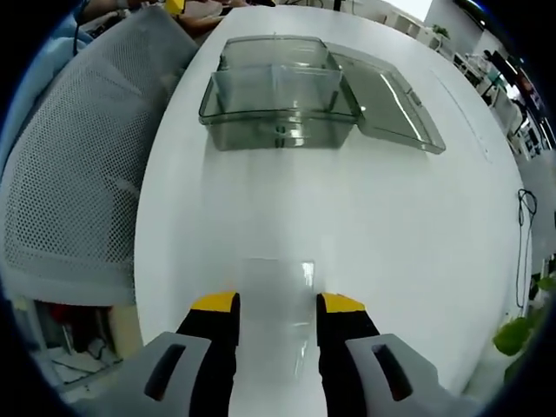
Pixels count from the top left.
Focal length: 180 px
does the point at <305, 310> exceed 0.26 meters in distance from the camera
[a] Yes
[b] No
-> [b] No
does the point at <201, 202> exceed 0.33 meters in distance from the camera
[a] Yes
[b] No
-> [b] No
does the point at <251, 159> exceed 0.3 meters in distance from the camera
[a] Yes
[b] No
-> [b] No
